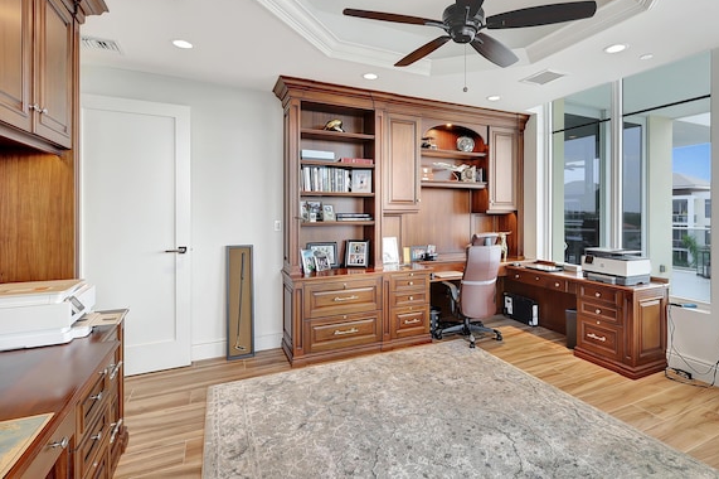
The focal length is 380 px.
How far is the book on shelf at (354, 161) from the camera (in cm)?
389.7
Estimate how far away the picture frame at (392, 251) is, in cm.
430.9
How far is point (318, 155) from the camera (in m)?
3.748
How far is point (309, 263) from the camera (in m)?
3.785
